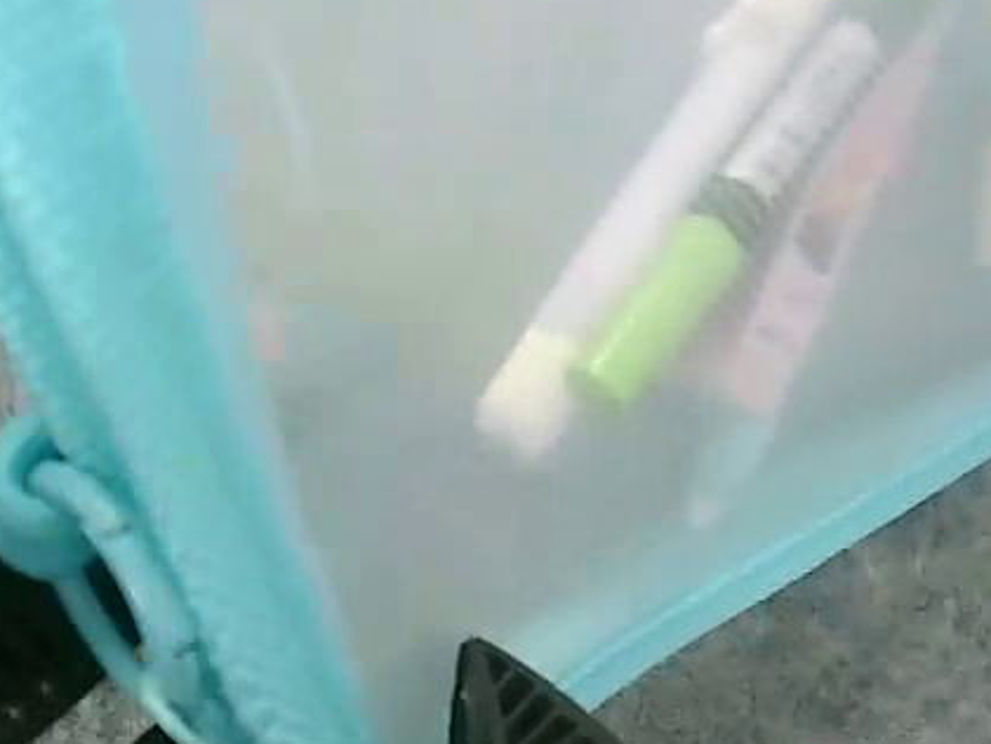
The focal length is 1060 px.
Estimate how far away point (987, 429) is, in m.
0.20
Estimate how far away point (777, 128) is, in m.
0.19
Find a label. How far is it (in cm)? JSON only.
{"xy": [829, 76], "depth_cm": 18.9}
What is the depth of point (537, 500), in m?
0.18
